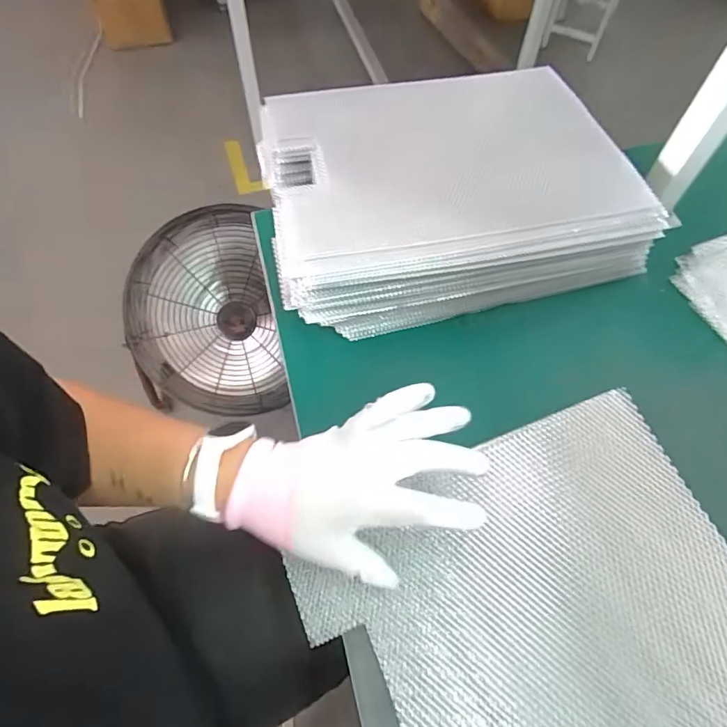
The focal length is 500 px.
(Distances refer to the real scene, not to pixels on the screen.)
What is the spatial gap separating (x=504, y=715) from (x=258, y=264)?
0.85 metres

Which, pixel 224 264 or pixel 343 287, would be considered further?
pixel 224 264

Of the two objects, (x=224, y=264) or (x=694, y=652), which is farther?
(x=224, y=264)

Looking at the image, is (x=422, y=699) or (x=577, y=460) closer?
(x=422, y=699)

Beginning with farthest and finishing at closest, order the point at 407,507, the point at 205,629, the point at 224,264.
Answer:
the point at 224,264 → the point at 205,629 → the point at 407,507

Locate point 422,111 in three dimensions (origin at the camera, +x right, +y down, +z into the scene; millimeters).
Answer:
(65, -281, 553)

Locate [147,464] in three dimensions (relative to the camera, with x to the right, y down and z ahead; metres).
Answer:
(-0.162, 0.076, 0.374)

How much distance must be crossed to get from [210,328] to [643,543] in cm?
84.8

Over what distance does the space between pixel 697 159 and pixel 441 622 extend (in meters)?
0.49

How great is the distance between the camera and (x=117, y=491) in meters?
0.37

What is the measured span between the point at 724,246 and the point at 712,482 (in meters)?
0.24

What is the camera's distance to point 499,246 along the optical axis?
1.428 ft

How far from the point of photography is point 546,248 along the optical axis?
0.44 metres

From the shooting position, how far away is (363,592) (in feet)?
1.24

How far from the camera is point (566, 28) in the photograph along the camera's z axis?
1.86m

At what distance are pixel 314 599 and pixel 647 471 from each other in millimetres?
294

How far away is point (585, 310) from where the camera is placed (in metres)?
0.52

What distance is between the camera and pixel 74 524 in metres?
0.28

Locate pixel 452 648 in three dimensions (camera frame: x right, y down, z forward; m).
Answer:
(0.065, 0.208, 0.362)

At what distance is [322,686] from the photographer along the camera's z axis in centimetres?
53.0

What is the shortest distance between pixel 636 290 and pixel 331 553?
1.360 ft

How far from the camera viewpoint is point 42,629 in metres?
0.22

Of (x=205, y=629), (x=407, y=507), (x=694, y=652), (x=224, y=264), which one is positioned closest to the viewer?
(x=407, y=507)
